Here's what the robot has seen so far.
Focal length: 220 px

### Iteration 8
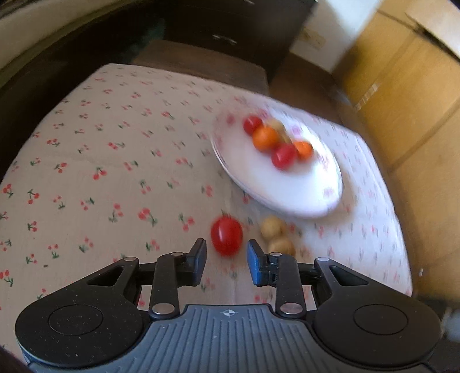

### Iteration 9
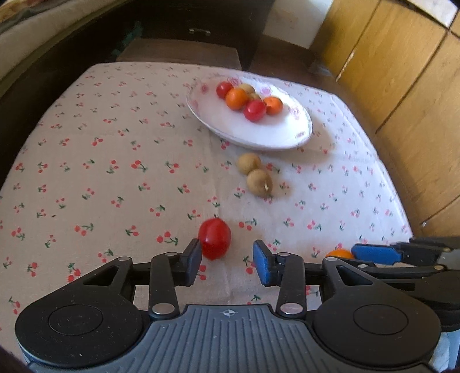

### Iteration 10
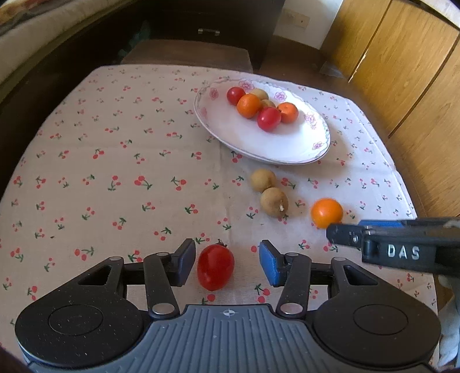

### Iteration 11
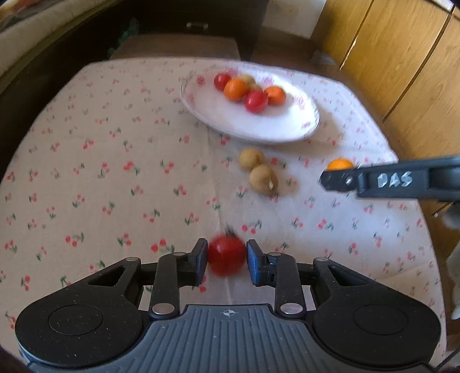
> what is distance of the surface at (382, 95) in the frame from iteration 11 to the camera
67.4 cm from the camera.
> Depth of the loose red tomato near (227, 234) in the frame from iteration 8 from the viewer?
The depth is 18.5 cm.
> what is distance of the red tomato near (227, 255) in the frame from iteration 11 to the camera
About 14.3 cm from the camera.
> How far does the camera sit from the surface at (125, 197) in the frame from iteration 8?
The camera is 19.1 cm from the surface at (125, 197) in the frame from iteration 8.
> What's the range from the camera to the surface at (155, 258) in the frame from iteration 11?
Approximately 16.2 cm.
